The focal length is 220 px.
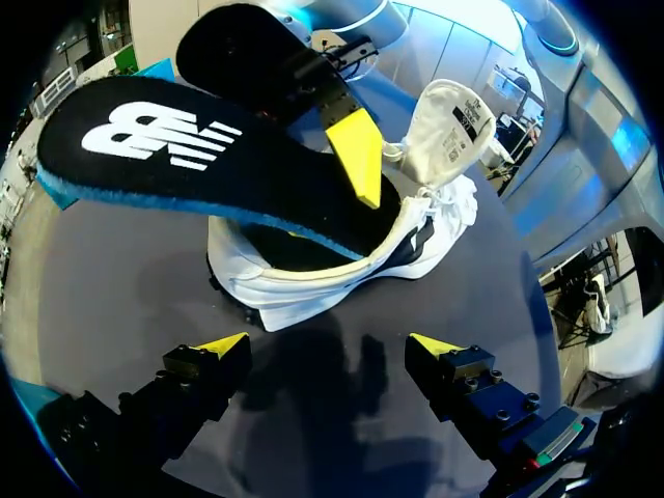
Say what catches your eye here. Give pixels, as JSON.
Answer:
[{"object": "shoe", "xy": [342, 270]}]

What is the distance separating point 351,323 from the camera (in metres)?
0.195

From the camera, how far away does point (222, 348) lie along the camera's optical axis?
0.280ft

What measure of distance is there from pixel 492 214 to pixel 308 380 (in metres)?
0.356

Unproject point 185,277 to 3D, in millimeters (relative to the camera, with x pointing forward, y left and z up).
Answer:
(194, 153, -25)

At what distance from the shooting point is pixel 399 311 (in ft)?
0.670

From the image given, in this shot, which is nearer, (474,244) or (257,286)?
(257,286)

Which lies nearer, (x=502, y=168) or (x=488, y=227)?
(x=488, y=227)

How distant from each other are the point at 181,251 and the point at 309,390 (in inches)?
7.76

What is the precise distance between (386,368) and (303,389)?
7.7cm

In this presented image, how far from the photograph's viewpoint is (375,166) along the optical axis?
84mm

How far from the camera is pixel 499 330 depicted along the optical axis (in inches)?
7.93

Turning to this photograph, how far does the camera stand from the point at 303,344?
0.182m

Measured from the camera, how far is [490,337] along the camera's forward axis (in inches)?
7.76

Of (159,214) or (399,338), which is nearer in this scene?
(399,338)

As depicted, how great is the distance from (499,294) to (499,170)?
7.202ft

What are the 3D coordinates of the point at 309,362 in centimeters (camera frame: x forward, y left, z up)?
(17.5, 1.8, -9.5)

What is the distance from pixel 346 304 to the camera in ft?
0.664
